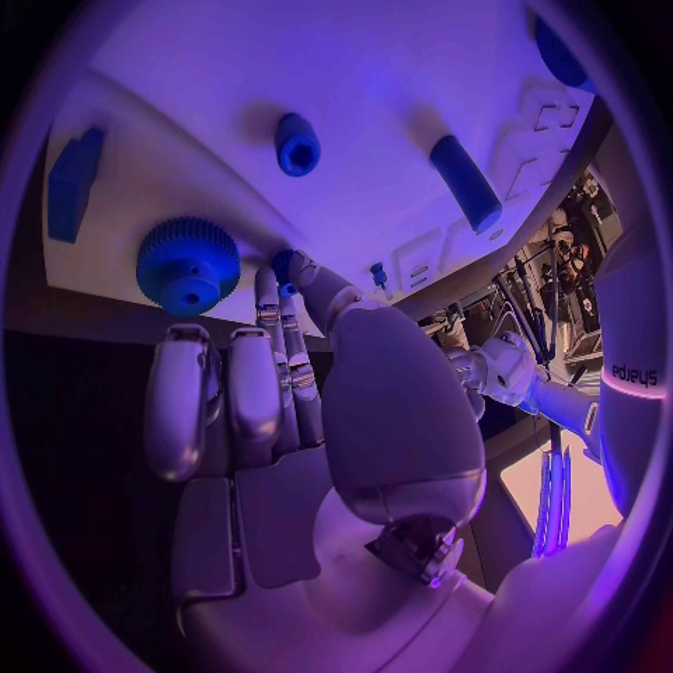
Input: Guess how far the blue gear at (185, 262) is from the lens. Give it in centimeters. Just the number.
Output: 7
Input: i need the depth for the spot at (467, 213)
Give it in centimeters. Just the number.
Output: 6
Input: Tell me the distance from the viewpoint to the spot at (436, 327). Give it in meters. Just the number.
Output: 1.50
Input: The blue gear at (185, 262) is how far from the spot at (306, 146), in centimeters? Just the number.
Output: 7
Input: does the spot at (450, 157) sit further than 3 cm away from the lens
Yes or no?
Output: Yes
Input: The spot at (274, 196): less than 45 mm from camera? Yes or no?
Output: No
